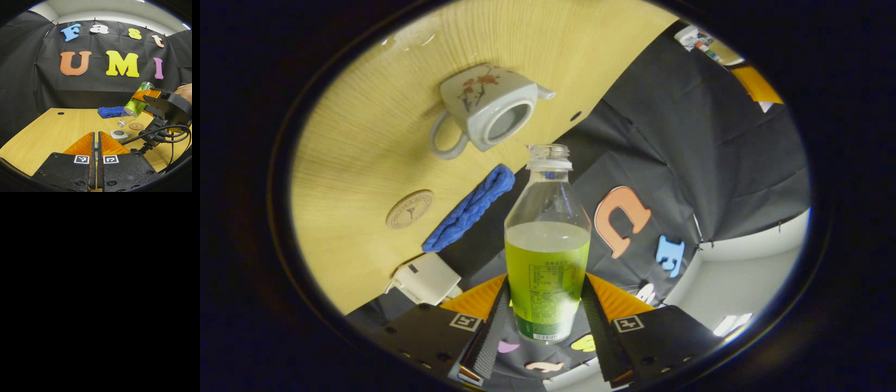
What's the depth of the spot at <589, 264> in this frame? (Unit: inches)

28.5 in.

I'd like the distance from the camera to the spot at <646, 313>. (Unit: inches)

About 2.5 in from the camera.

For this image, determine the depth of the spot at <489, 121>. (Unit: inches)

Looks like 4.3 in.

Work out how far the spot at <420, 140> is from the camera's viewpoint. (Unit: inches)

The spot at <420, 140> sits about 5.7 in away.

